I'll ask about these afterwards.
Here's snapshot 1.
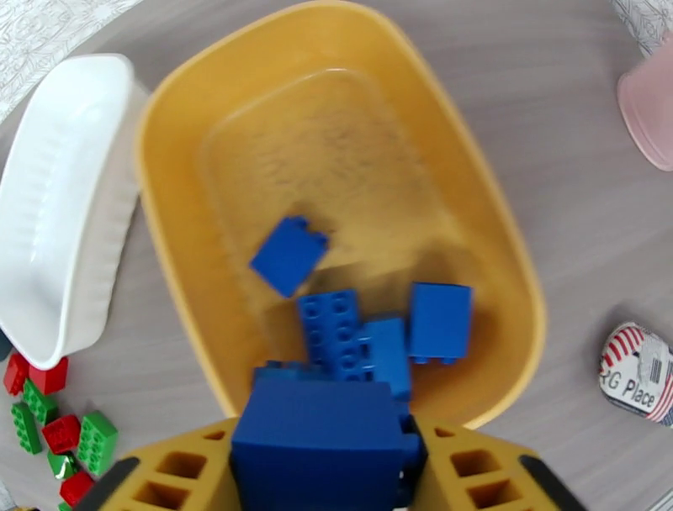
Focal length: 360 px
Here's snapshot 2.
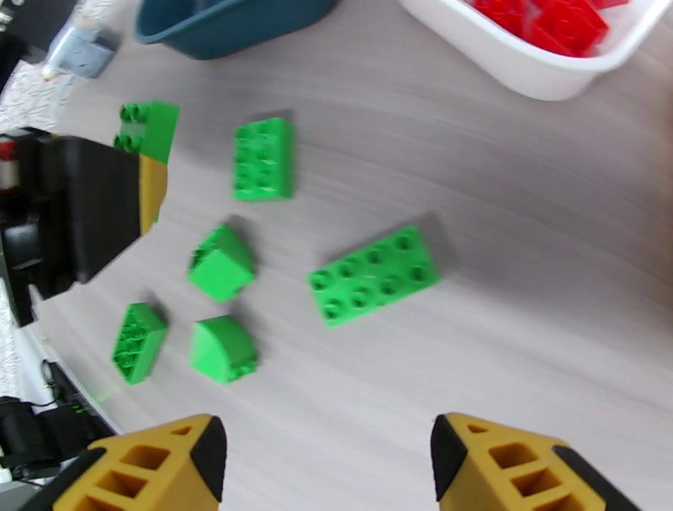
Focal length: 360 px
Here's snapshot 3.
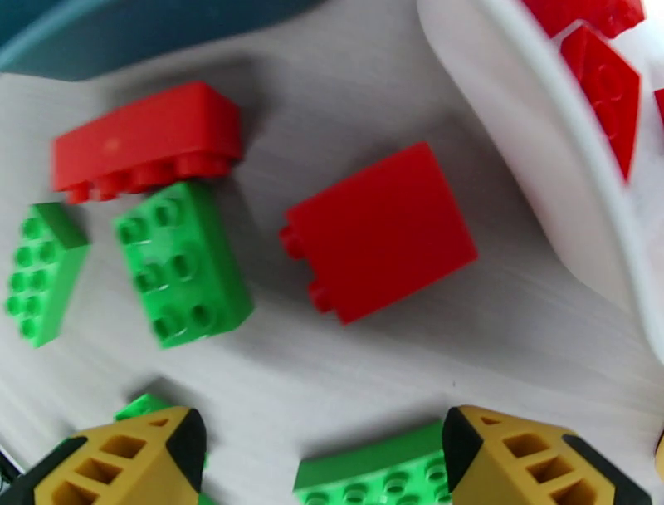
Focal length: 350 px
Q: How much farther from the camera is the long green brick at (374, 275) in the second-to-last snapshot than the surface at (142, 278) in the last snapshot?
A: 72mm
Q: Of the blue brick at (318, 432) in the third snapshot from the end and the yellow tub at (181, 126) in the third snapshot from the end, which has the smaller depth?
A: the blue brick
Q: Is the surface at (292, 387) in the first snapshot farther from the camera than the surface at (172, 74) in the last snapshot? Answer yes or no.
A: no
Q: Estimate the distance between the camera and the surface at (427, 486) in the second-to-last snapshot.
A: 178mm
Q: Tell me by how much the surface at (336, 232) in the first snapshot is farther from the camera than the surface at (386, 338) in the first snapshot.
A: 33mm
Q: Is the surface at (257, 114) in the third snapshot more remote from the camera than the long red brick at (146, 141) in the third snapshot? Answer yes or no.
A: yes
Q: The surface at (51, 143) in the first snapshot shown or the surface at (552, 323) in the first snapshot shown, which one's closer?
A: the surface at (552, 323) in the first snapshot shown
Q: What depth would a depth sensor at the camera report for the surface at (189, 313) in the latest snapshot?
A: 99mm
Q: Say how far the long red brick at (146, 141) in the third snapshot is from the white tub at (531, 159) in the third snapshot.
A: 100mm
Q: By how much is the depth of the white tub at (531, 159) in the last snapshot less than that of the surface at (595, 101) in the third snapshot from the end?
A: 127mm
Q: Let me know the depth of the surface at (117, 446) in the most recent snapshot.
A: 65mm
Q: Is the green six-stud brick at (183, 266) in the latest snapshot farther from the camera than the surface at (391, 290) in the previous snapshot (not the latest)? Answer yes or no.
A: no
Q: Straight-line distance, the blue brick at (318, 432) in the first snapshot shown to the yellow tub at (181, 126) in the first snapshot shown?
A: 204mm
